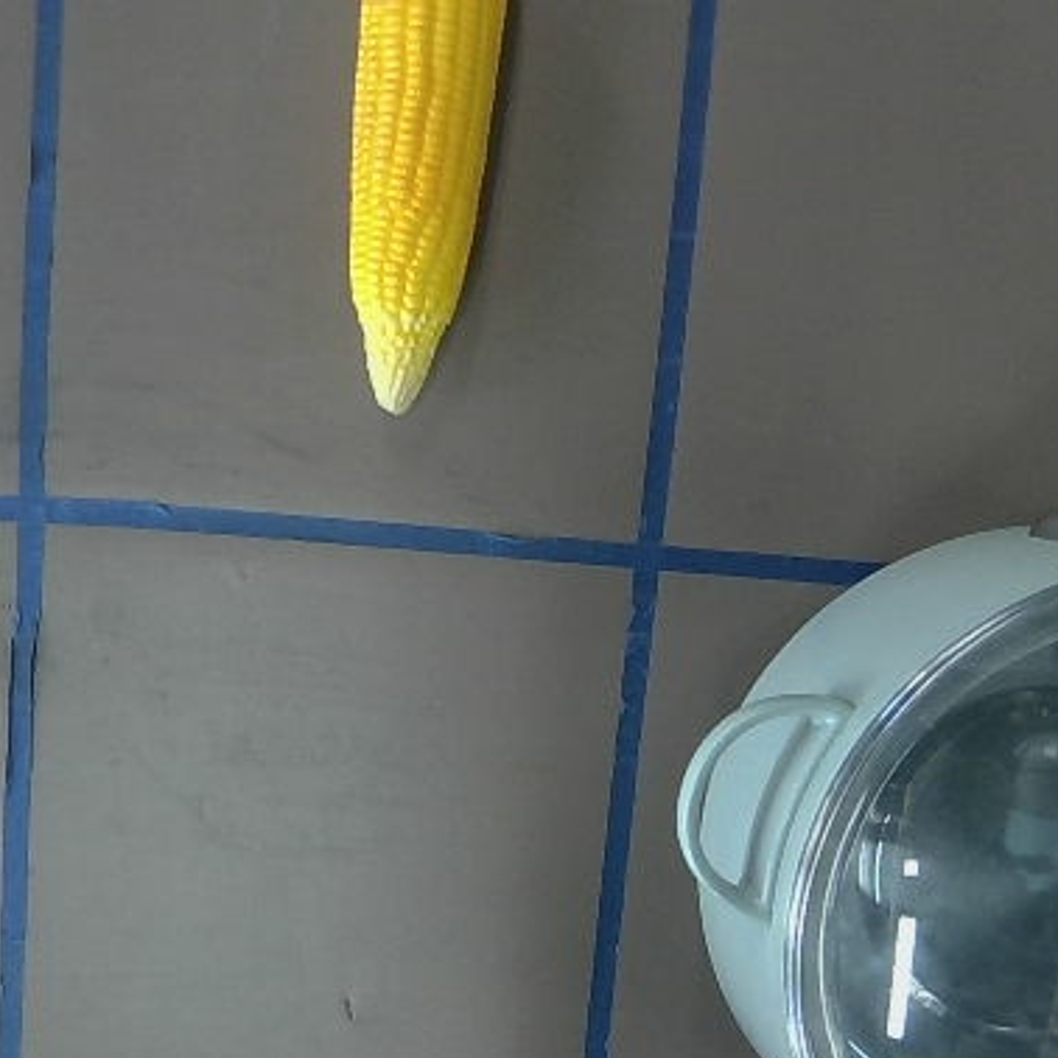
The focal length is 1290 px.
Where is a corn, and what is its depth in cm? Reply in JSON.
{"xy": [426, 71], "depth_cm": 44.4}
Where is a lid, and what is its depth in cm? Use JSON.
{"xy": [1053, 911], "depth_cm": 47.3}
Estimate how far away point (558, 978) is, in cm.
52.8
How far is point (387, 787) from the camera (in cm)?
51.7
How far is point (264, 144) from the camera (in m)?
0.48
